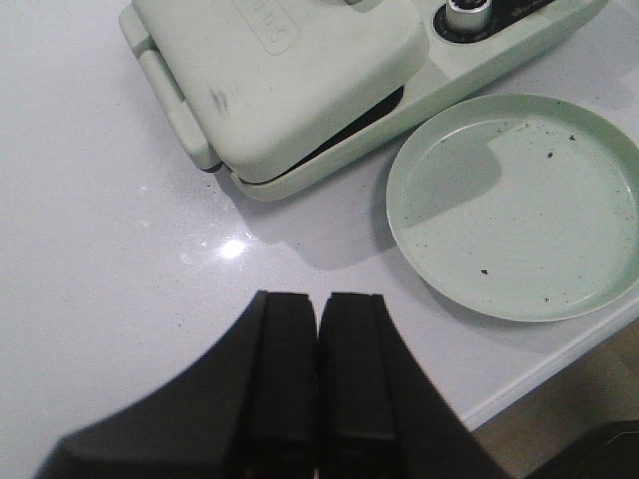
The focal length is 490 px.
Q: what is distance of the spot at (558, 211) to the camera
No need to be exact.
A: about 35 cm
Q: Which one is less deep in the scene, the spot at (377, 88) or the spot at (490, 84)?
A: the spot at (377, 88)
Q: Work out how far the spot at (515, 59) is from the camera's viewpoint. No need to be exact.
A: about 38 cm
